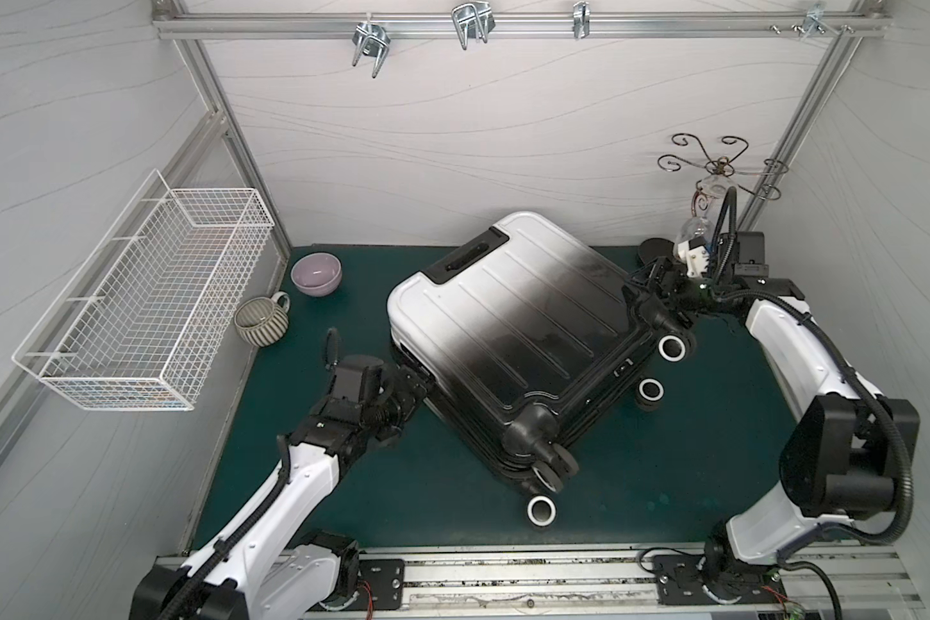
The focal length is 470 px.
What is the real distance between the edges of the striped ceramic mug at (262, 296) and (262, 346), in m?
0.122
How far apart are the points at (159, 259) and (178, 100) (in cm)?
34.5
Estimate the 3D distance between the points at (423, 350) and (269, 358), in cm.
43.6
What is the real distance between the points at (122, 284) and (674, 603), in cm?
96.0
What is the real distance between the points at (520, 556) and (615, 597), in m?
0.159
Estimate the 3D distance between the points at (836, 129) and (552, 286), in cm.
64.6
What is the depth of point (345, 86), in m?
0.931
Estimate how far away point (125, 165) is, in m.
0.721
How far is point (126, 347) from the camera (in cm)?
66.9
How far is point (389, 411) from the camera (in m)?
0.728
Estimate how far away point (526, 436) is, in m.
0.696
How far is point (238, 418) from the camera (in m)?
0.940
